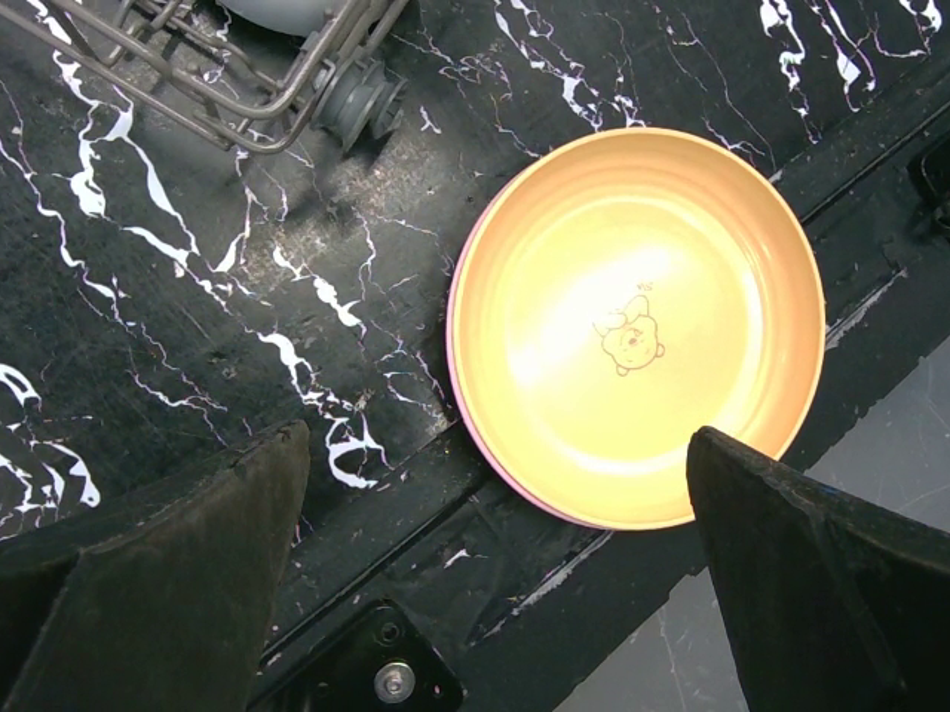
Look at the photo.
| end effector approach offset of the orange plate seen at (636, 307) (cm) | 15.9 |
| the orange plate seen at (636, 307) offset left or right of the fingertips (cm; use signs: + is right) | 7.2 |
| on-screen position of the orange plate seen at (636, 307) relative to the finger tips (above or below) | above |
